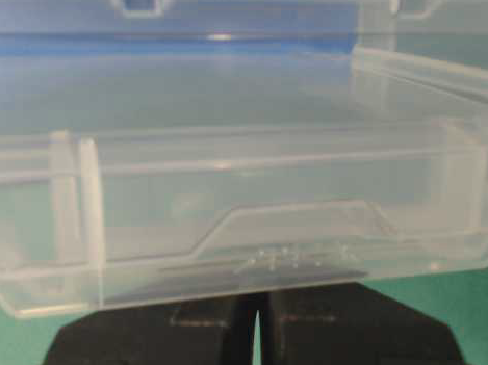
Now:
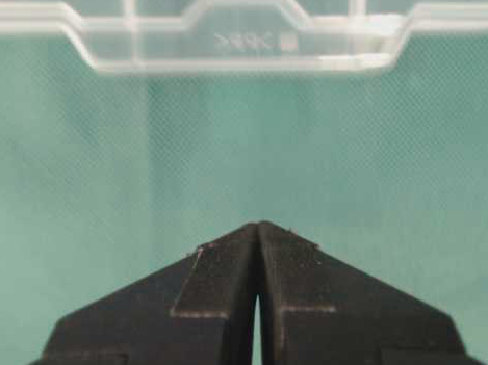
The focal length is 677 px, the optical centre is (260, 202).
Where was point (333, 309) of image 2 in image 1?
on the gripper
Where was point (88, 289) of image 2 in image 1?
out of view
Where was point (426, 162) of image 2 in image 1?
out of view
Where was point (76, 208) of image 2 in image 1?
out of view
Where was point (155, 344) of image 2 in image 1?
on the gripper
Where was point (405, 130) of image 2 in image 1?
out of view
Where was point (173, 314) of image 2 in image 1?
on the gripper
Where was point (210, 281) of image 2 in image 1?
on the gripper
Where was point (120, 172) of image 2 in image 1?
out of view
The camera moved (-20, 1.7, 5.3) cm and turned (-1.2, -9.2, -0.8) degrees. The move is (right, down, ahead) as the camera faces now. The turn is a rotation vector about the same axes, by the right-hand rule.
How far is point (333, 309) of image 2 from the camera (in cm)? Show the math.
Same point in image 1: it moves with the camera, so can't triangulate
Depth by eye ~ 9.1 cm
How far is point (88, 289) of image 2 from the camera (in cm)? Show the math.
Same point in image 1: out of view, so can't triangulate
Depth by eye ~ 20.2 cm
